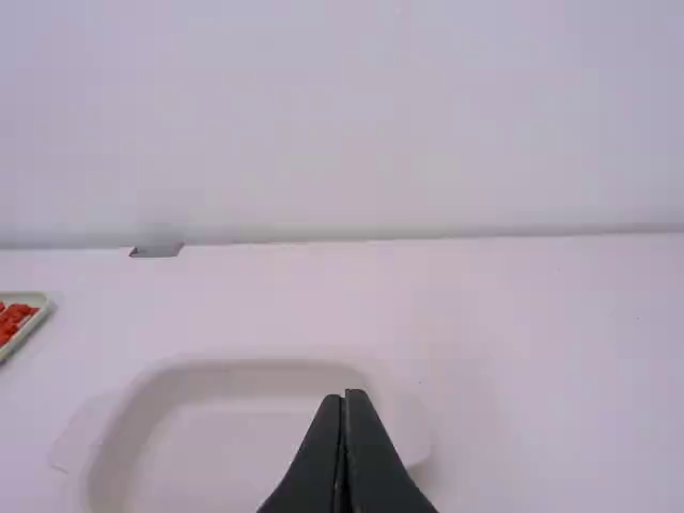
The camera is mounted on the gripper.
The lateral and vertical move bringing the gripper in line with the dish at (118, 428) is 0.154 m to the left and 0.152 m down.
